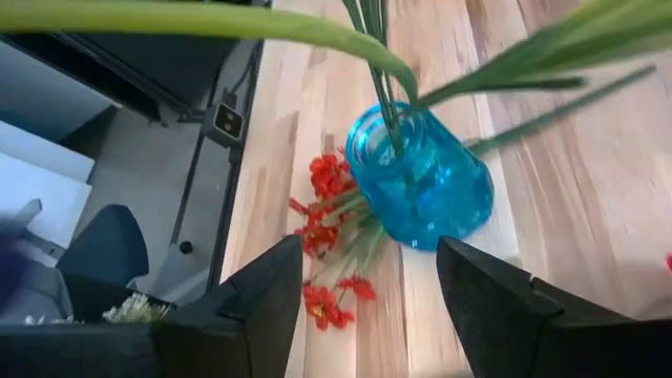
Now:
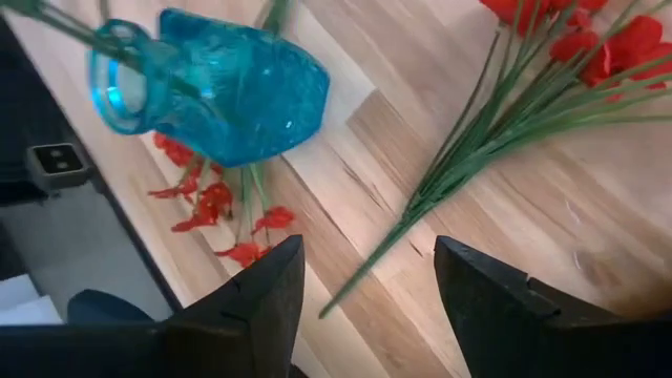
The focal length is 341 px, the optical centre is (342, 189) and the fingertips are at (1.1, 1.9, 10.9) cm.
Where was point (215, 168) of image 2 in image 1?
[341, 215]
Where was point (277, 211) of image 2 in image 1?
[364, 284]
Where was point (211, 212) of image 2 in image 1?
[309, 242]
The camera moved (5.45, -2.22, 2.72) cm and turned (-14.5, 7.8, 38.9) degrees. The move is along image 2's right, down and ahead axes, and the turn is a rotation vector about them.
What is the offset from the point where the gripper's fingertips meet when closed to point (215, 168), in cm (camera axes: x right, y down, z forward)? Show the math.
Same point in image 1: (341, 215)
Lens distortion: small
Corrected for the turn = (341, 215) rotated by (14.5, -7.8, -38.9) degrees = (286, 145)
Parallax in x = 286 − 215 = 71 px
Pixels from centre = 286 − 342 = -56 px
Depth = (focal length × move right − pixels from centre × move ahead) ÷ parallax = (341 × 5.45 − (-56) × 2.72) ÷ 71 = (1858.45 − (-152.32)) ÷ 71 = 2010.77 ÷ 71 = 28.3 cm
Right of the camera = (x − centre x) × depth ÷ focal length = (215 − 342) × 28.3 ÷ 341 = -10.5 cm
Down from the camera = (y − centre y) × depth ÷ focal length = (168 − 189) × 28.3 ÷ 341 = -1.7 cm
From the fingertips = (right, down, depth) − fingertips = (-10.5, -1.7, 28.3) − (1.1, 1.9, 10.9) = (-11.6, -3.6, 17.4) cm
Between the fingers? no
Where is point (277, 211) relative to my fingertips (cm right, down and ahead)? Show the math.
Same point in image 1: (364, 284)
Lens distortion: small
Corrected for the turn = (364, 284) rotated by (14.5, -7.8, -38.9) degrees = (346, 183)
Parallax in x = 346 − 277 = 69 px
Pixels from centre = 346 − 342 = 4 px
Depth = (focal length × move right − pixels from centre × move ahead) ÷ parallax = (341 × 5.45 − 4 × 2.72) ÷ 69 = (1858.45 − 10.88) ÷ 69 = 1847.57 ÷ 69 = 26.8 cm
Right of the camera = (x − centre x) × depth ÷ focal length = (277 − 342) × 26.8 ÷ 341 = -5.1 cm
Down from the camera = (y − centre y) × depth ÷ focal length = (211 − 189) × 26.8 ÷ 341 = 1.7 cm
From the fingertips = (right, down, depth) − fingertips = (-5.1, 1.7, 26.8) − (1.1, 1.9, 10.9) = (-6.2, -0.2, 15.9) cm
Between the fingers? no
